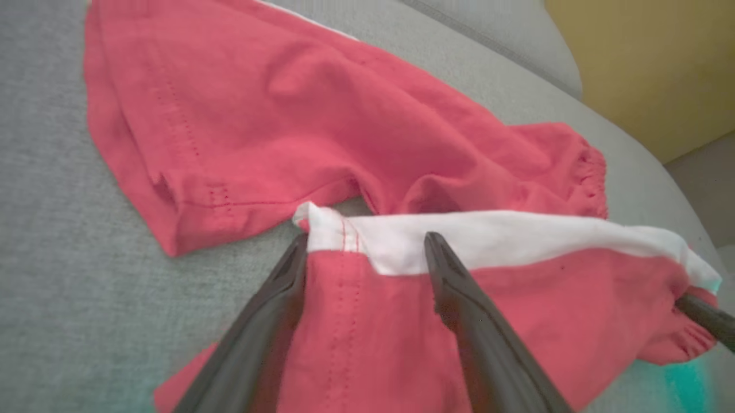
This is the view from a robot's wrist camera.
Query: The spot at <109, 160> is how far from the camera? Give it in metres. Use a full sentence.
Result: The spot at <109, 160> is at a depth of 0.094 m.
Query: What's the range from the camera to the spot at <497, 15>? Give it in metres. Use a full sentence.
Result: In camera coordinates, the spot at <497, 15> has a depth of 0.505 m.
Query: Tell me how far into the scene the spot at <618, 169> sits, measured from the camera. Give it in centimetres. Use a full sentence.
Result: Seen from the camera, the spot at <618, 169> lies at a depth of 34.7 cm.
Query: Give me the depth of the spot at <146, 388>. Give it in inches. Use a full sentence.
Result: The spot at <146, 388> has a depth from the camera of 3.1 in.
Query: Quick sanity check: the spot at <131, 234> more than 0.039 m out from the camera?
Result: Yes
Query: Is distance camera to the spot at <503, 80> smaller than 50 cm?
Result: Yes
